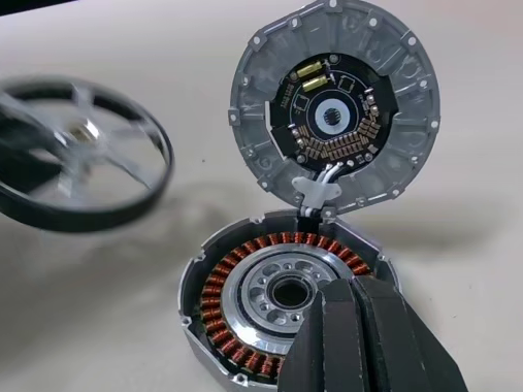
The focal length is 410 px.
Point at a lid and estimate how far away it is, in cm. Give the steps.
Location: (335, 105)
Edge pixels: (241, 153), (430, 64)
Size in the image = √((430 − 241)² + (153 − 64)²) = 209 px
True size ≈ 8.7 cm
Depth = focal length × true size ÷ size in the image = 410 × 8.7 ÷ 209 = 17.1 cm
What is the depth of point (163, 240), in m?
0.224
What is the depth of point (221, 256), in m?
0.189
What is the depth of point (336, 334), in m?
0.074
